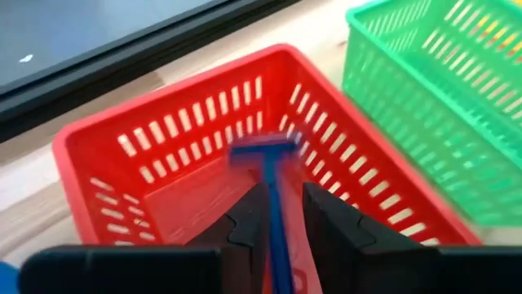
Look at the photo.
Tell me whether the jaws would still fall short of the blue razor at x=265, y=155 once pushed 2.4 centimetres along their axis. yes
